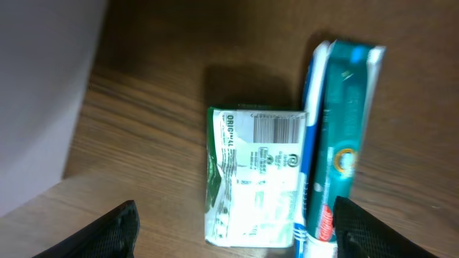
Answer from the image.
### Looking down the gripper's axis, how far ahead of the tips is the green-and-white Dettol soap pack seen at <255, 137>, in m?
Still 0.040 m.

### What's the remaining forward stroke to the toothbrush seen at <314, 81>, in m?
0.067 m along the approach axis.

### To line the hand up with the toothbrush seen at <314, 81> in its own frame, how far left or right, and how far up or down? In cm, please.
Go 5.2 cm right and 3.9 cm up.

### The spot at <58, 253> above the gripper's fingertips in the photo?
Nope.

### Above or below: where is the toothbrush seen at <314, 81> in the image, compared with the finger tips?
In the image, the toothbrush seen at <314, 81> is above the finger tips.

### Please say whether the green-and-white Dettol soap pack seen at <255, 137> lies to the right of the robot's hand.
yep

